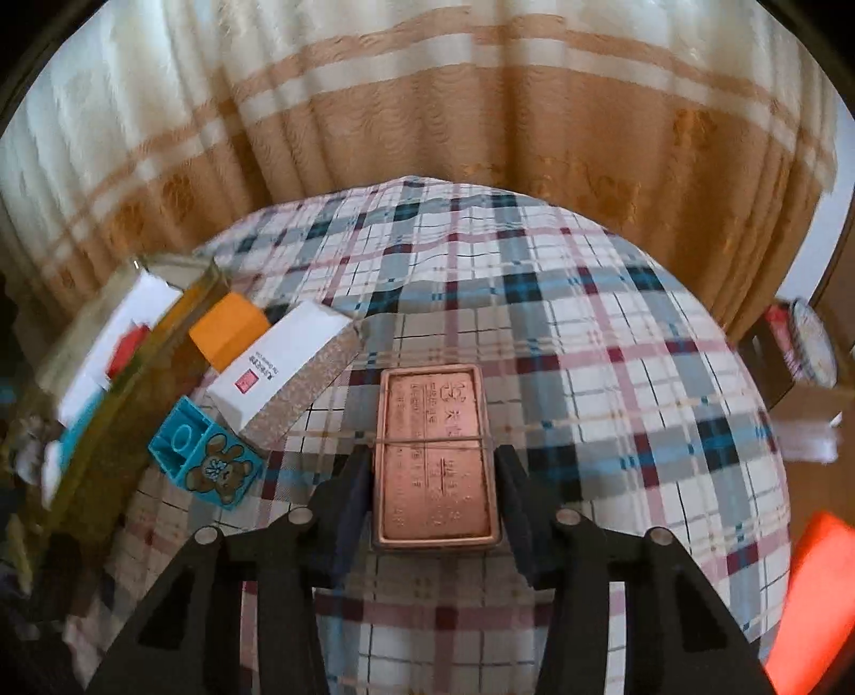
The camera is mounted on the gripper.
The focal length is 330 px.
- more remote of the plaid tablecloth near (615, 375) and the flat copper-coloured tin: the plaid tablecloth
- the flat copper-coloured tin width across: 4.1 centimetres
